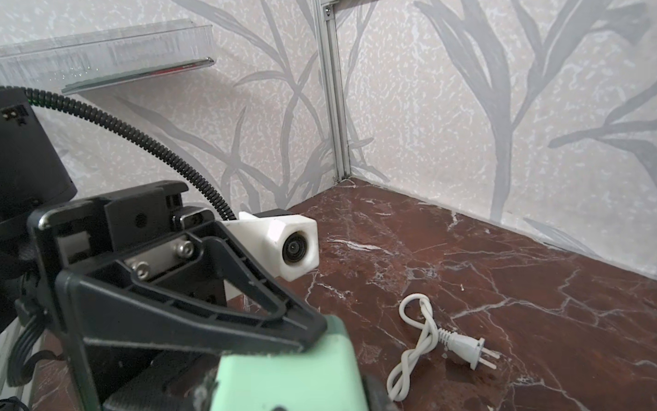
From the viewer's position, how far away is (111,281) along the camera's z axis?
100 millimetres

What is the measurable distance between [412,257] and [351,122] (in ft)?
1.33

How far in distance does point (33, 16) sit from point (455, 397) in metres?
0.75

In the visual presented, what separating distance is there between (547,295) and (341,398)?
0.45m

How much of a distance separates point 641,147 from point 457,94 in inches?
9.44

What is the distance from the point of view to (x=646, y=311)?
399mm

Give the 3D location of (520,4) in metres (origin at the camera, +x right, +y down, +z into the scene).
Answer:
(0.253, -0.254, 0.471)

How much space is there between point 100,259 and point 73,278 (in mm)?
12

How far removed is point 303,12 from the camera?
708 millimetres

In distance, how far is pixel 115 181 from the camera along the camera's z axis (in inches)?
21.96

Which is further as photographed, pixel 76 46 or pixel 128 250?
pixel 76 46

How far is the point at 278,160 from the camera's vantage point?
76.9 centimetres

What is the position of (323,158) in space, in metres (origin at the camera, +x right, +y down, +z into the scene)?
(-0.022, -0.117, 0.853)

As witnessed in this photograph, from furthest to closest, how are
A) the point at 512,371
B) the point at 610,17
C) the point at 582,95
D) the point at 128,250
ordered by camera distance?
the point at 582,95
the point at 610,17
the point at 512,371
the point at 128,250

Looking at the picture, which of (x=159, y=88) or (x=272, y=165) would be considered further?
(x=272, y=165)

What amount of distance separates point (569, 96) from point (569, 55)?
47 millimetres

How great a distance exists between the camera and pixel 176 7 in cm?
55.0

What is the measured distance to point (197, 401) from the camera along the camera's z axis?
75 mm

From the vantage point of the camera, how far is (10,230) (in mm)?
128

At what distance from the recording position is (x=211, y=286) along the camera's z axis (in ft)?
0.43

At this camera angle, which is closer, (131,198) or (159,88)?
(131,198)

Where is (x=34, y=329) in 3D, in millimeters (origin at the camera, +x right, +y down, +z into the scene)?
(-134, 53, 123)

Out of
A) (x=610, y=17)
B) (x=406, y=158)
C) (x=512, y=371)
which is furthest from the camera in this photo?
(x=406, y=158)
